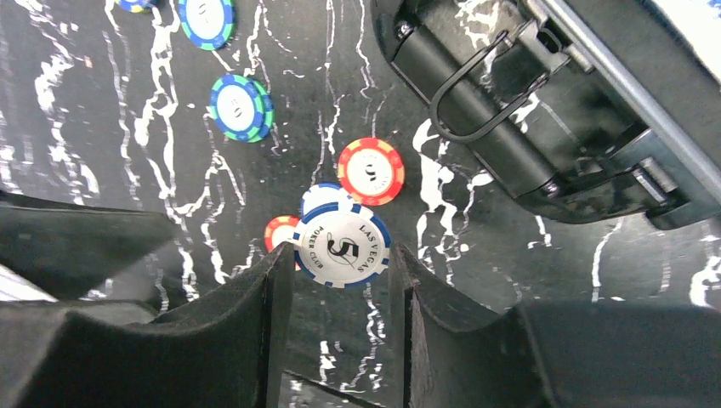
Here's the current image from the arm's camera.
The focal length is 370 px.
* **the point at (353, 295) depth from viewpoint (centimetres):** 25.0
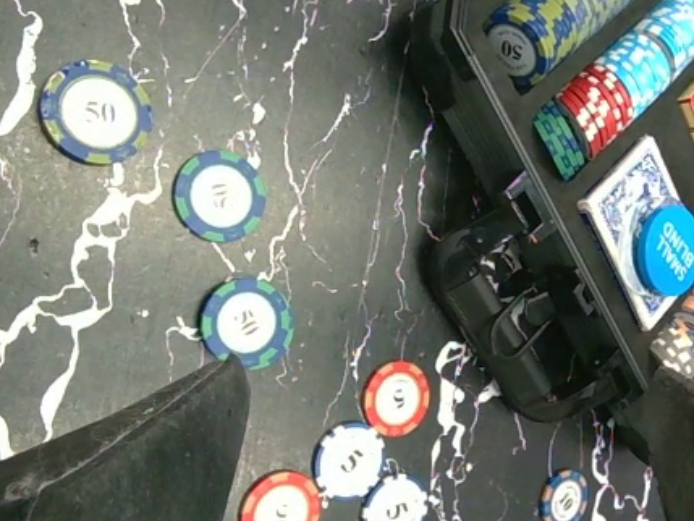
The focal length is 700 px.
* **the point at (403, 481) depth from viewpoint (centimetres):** 36.6
